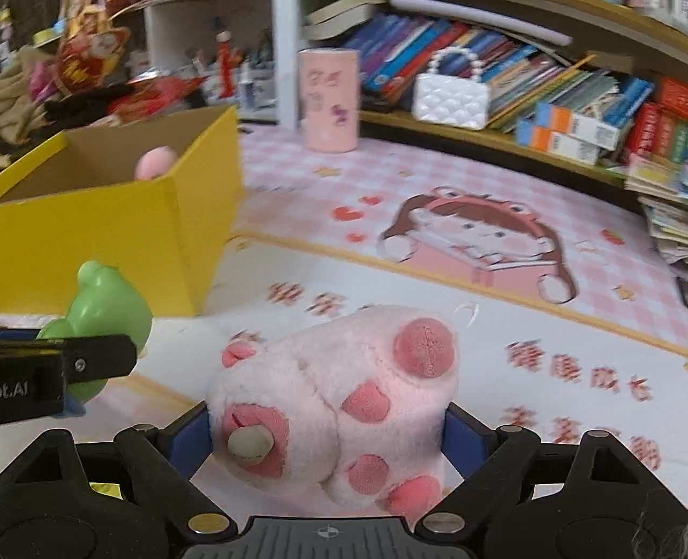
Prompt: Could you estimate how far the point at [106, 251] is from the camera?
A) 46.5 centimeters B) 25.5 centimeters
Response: B)

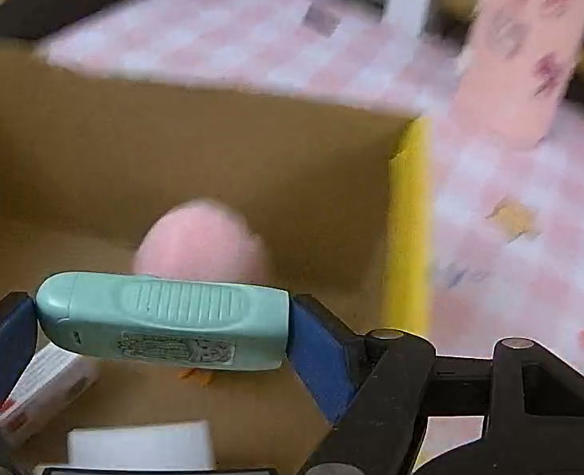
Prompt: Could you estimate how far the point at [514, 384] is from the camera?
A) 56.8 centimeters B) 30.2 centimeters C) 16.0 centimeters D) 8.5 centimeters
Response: D)

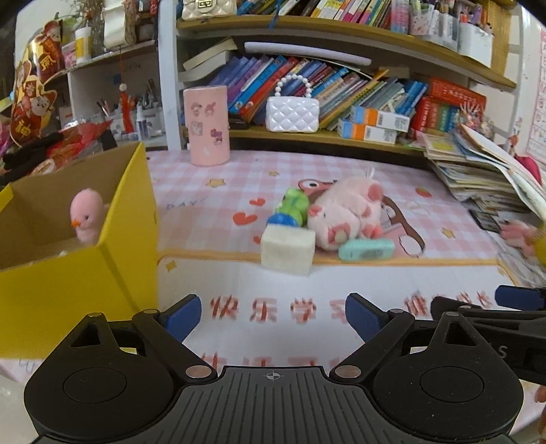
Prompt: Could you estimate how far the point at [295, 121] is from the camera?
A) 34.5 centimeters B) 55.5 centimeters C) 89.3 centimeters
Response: B)

